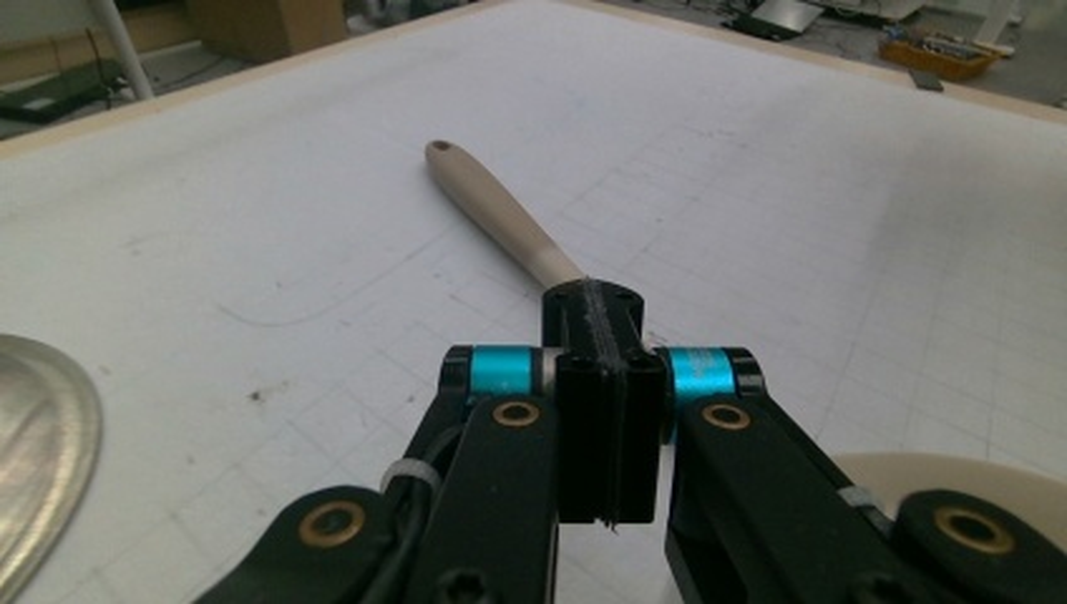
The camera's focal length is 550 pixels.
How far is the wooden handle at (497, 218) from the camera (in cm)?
26.1
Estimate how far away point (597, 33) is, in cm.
49.7
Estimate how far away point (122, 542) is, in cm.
14.9
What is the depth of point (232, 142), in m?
0.317
